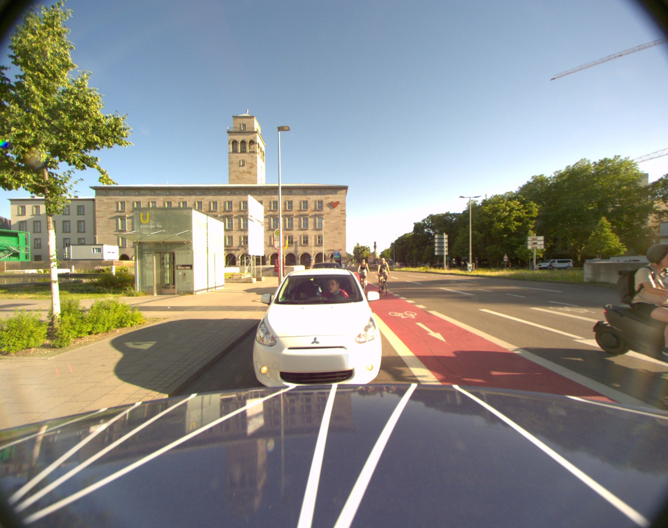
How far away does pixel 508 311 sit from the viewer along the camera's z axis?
7.63 meters

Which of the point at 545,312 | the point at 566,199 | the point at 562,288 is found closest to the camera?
the point at 545,312

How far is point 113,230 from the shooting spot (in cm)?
5506

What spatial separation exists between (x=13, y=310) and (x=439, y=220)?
81268mm

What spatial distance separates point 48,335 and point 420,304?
10.3 metres

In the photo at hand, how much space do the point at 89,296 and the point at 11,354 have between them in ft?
32.4

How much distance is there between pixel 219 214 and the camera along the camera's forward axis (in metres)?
55.3

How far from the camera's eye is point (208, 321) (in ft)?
21.7

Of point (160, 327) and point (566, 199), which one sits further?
point (566, 199)

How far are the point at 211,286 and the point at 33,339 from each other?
9.13 meters

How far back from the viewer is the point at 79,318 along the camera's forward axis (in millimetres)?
5825

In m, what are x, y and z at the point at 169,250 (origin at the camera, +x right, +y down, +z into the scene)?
(-7.96, -0.74, 11.26)

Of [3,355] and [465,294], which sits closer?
[3,355]

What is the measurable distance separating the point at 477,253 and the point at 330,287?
67040mm

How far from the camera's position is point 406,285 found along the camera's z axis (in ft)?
54.1

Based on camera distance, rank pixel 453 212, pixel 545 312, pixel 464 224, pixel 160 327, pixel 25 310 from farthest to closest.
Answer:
pixel 453 212, pixel 464 224, pixel 25 310, pixel 545 312, pixel 160 327

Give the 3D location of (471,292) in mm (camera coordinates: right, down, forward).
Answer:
(6996, 1321, 12028)

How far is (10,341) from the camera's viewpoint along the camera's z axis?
386cm

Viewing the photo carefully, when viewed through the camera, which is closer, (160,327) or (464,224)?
(160,327)

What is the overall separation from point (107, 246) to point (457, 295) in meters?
59.9

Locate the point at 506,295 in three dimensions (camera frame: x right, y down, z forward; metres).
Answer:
(7.75, 1.31, 10.60)

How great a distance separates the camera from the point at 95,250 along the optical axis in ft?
145

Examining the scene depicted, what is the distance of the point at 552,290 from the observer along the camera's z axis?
1156 centimetres
